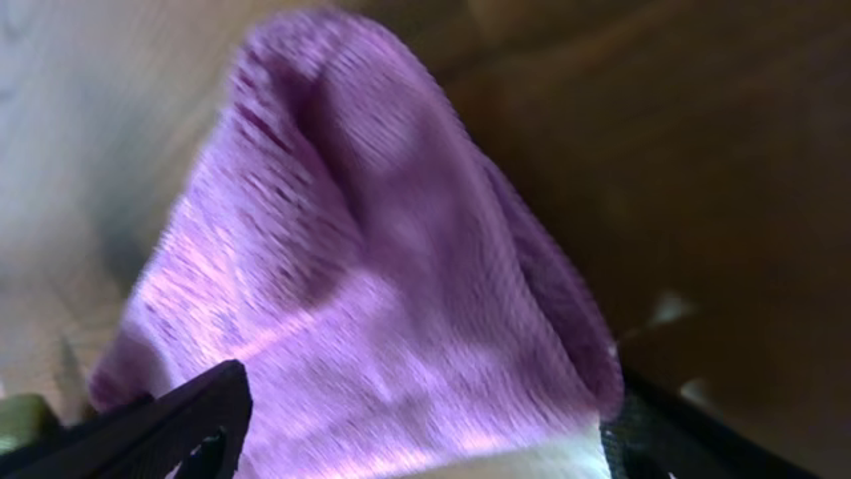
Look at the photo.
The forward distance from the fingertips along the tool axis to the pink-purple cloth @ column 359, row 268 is 0.03 metres.
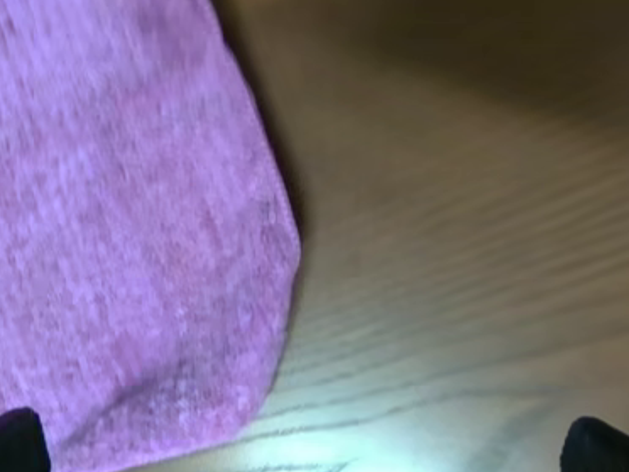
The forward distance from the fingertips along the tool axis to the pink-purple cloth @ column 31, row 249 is 0.15 metres.
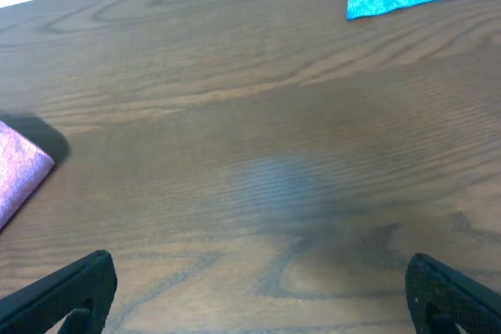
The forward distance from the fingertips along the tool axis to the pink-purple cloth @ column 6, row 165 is 0.21 metres.
